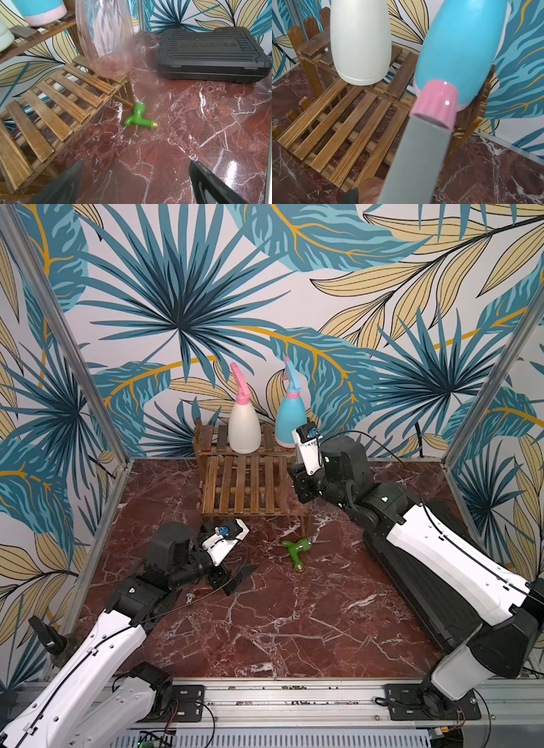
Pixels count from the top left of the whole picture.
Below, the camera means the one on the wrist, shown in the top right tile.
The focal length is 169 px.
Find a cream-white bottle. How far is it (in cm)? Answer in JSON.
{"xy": [359, 27], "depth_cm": 18.5}
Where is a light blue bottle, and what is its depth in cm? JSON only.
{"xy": [461, 31], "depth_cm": 15.3}
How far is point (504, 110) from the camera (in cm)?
46.4
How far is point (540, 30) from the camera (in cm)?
32.2
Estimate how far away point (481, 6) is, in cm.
14.0
